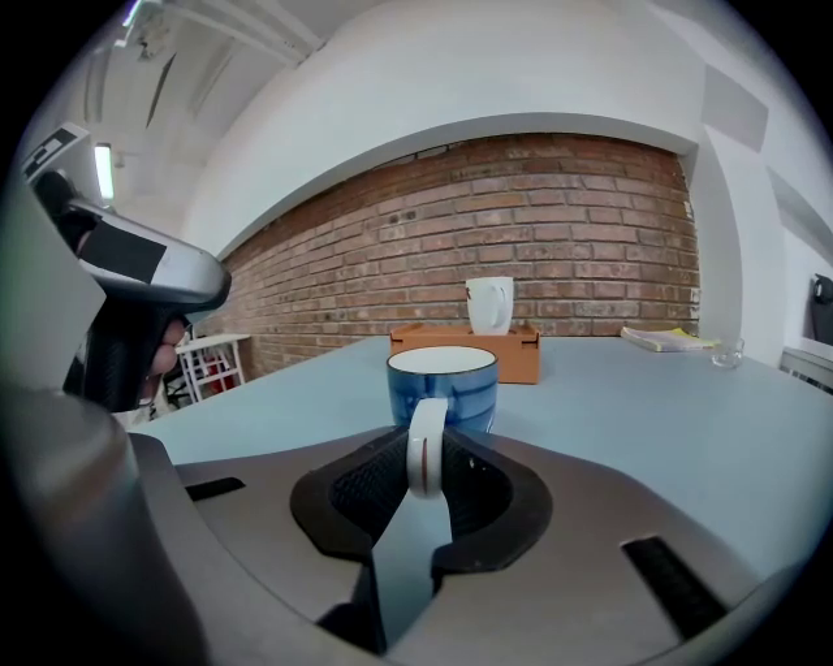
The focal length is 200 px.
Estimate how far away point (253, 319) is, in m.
1.177
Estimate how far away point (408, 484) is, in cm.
9.3
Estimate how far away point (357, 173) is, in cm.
63.4
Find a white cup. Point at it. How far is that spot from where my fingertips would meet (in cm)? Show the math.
Where the fingertips would meet: pixel (408, 423), depth ≈ 10.7 cm
White cup: pixel (491, 302), depth ≈ 27.3 cm
Forward = object depth - fingertip depth = 27.3 - 10.7 = 16.6 cm
Right of the fingertips ≈ 10.8 cm
Down from the fingertips ≈ -9.4 cm
Distance = √(forward² + right² + down²) = √(16.6² + 10.8² + (-9.4)²) = 21.9 cm
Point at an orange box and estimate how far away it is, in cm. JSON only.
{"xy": [469, 340], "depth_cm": 28.4}
